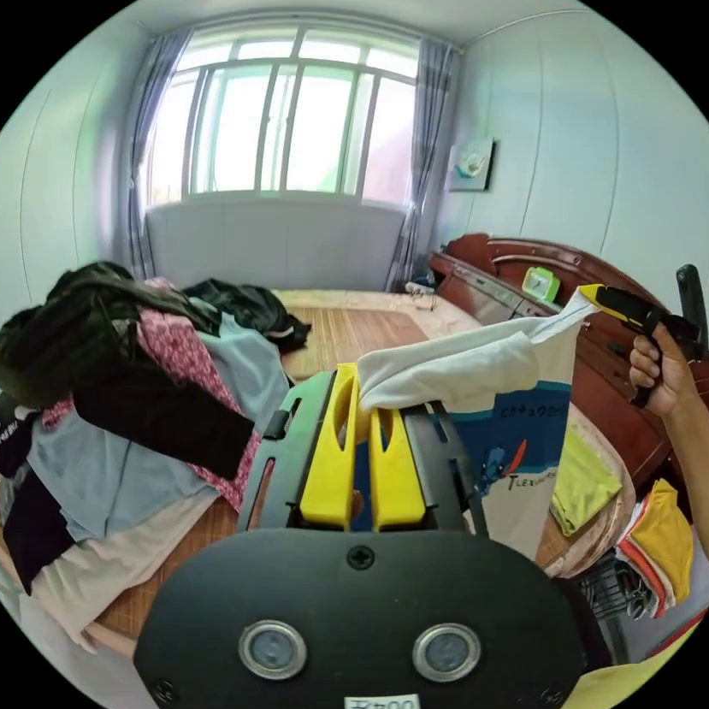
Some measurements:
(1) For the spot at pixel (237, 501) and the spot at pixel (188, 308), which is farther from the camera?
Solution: spot at pixel (188, 308)
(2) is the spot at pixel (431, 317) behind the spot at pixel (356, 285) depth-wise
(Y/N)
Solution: N
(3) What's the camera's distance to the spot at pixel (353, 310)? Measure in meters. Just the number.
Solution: 1.5
